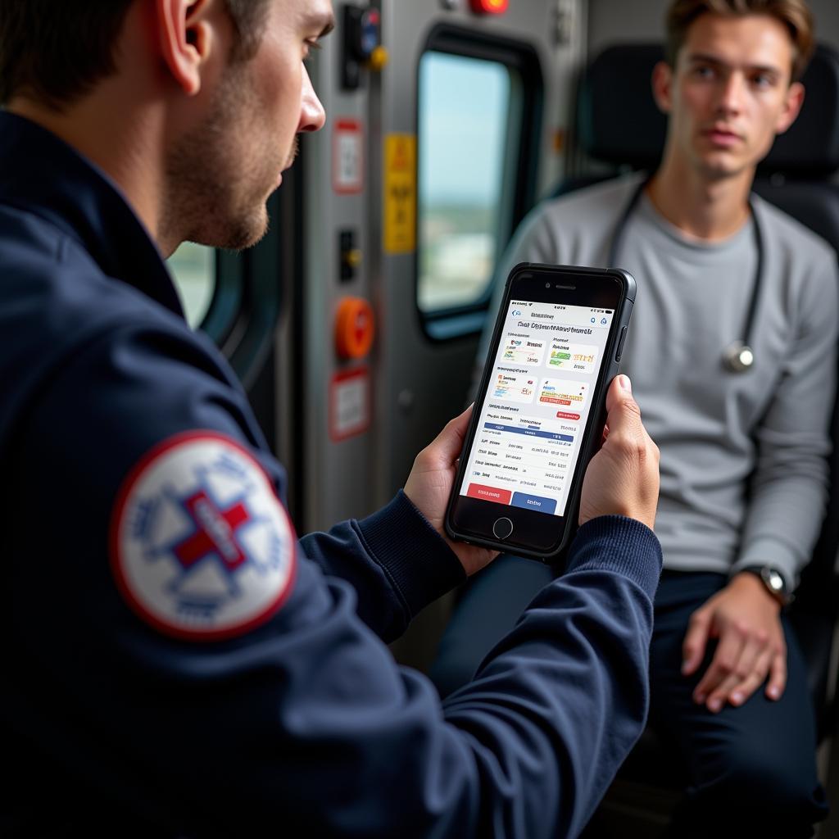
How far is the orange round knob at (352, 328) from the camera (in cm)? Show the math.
Opposite edges: (354, 296), (354, 361)
Physical size: about 14.3 cm
Size in the image = 361 - 296 = 65 px
Focal length: about 970 px
Depth = focal length * physical size / size in the image = 970 * 14.3 / 65 = 213.4 cm
